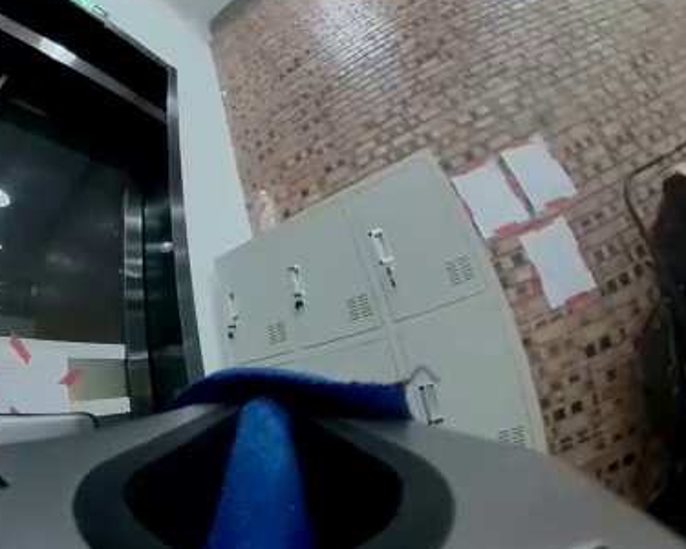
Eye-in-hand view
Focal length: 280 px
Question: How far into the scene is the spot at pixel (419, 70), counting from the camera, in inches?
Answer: approx. 52 in

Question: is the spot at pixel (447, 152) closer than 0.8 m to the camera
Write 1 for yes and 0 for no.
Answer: 0

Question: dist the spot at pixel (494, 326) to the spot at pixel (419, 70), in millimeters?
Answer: approx. 1365 mm

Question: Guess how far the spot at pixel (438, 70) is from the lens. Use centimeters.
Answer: approx. 128 cm

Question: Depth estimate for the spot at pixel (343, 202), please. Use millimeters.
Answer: approx. 892 mm

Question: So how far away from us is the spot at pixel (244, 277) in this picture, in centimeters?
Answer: approx. 98 cm

